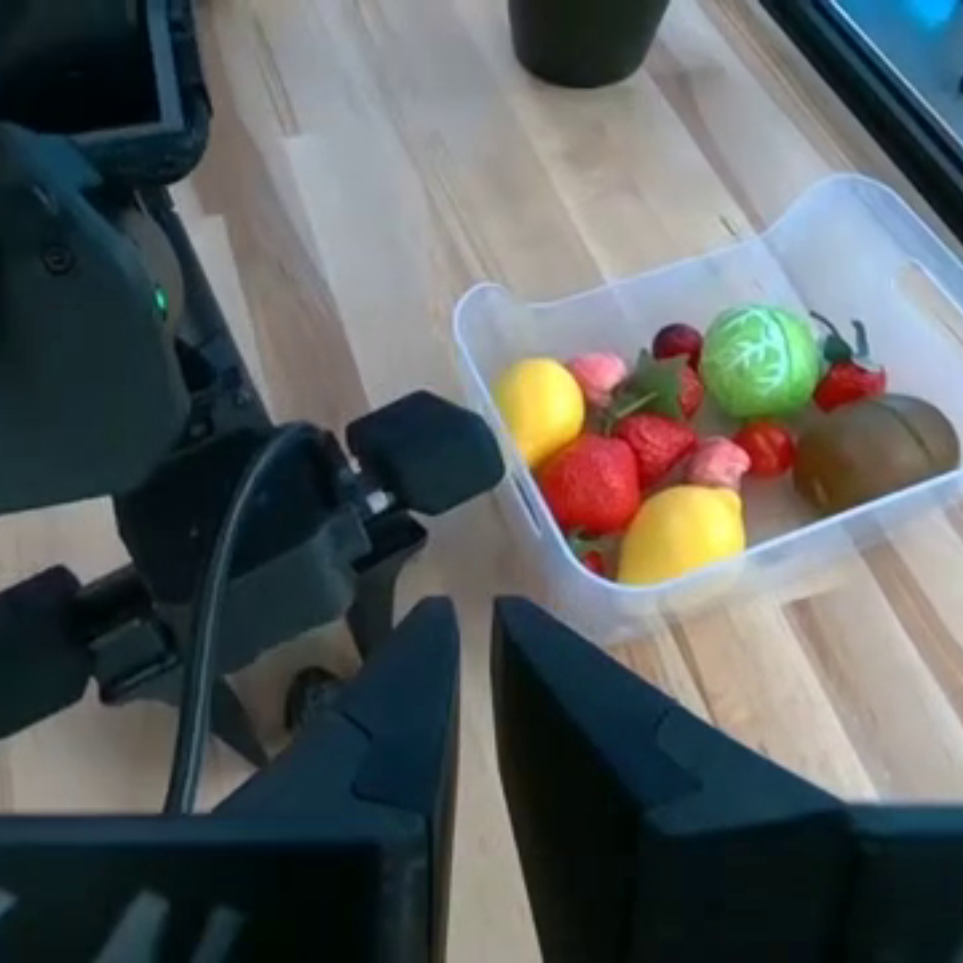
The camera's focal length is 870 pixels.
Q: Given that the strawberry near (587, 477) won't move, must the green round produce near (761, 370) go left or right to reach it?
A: left
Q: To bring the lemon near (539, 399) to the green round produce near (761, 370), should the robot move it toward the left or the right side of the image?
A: right
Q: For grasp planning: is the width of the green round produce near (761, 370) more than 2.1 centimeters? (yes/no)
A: yes
